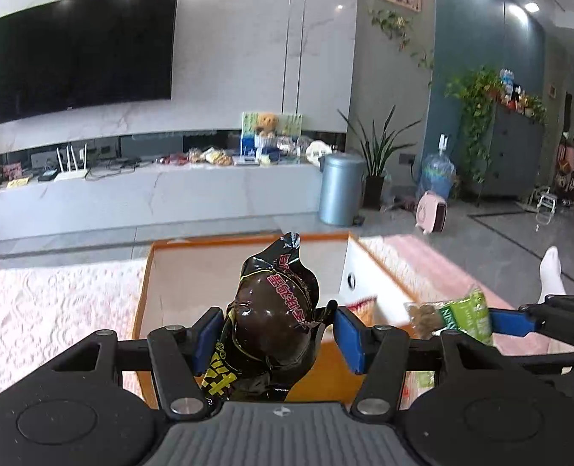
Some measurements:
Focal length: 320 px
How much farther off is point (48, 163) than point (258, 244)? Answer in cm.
approximately 106 cm
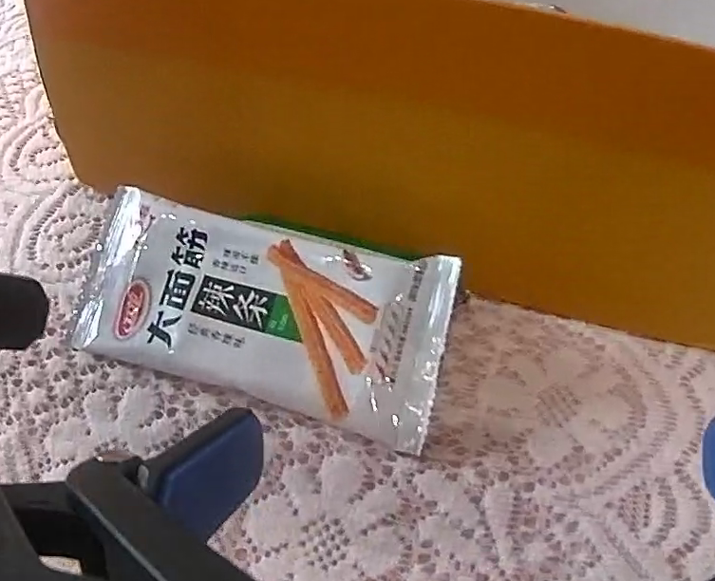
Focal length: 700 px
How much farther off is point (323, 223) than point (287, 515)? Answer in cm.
approximately 5 cm
